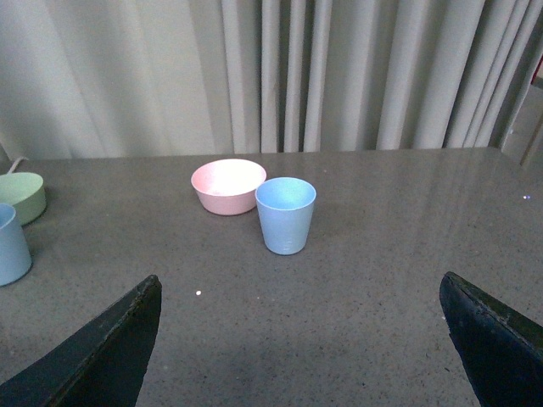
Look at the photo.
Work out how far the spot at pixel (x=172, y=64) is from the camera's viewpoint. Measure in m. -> About 0.614 m
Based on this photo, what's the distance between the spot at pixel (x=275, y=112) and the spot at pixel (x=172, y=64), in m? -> About 0.209 m
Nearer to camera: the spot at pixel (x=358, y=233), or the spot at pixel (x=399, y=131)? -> The spot at pixel (x=358, y=233)
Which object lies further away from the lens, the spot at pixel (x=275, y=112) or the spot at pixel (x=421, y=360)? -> The spot at pixel (x=275, y=112)
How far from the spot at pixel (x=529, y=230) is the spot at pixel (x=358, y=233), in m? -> About 0.252 m
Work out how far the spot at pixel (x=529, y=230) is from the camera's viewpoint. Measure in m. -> About 0.488 m
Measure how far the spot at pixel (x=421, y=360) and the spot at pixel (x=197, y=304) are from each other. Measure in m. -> About 0.239 m
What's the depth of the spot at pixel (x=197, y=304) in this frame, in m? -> About 0.383 m
